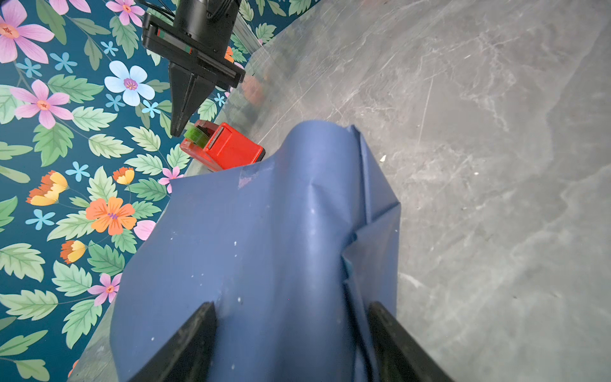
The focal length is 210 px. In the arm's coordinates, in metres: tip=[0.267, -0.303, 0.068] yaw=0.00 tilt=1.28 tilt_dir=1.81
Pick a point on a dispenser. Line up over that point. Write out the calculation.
Dispenser: pixel (231, 149)
Where the gripper would land: (291, 316)
Error right in the image: about -0.102 m
Error up in the image: about 0.201 m
Image right, in the arm's axes = (cos(yaw), sin(yaw)) = (cos(0.00), sin(0.00)) = (1.000, 0.000)
Image up, in the arm's axes = (-sin(yaw), cos(yaw)) = (0.000, 1.000)
Move = error right * image right + error up * image up = -0.102 * (1.000, 0.000) + 0.201 * (0.000, 1.000) = (-0.102, 0.201) m
Goal = tip + move = (0.267, -0.303) + (-0.102, 0.201) = (0.165, -0.102) m
Distance to move = sqrt((-0.102)^2 + 0.201^2) = 0.225 m
Lined up already (within 0.02 m)? 0.225 >= 0.02, so no
